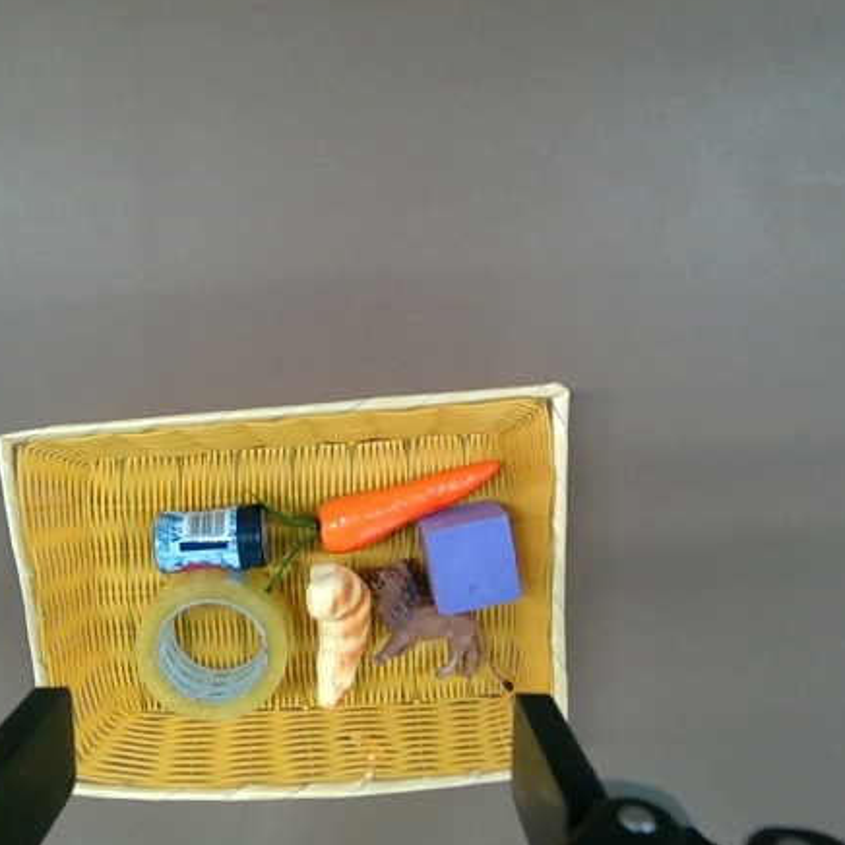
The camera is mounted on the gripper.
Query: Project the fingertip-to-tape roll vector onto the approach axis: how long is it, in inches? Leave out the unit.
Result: 15.0
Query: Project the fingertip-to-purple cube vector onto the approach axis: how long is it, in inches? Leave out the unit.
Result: 14.0
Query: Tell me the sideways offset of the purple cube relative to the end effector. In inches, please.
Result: right: 3.8
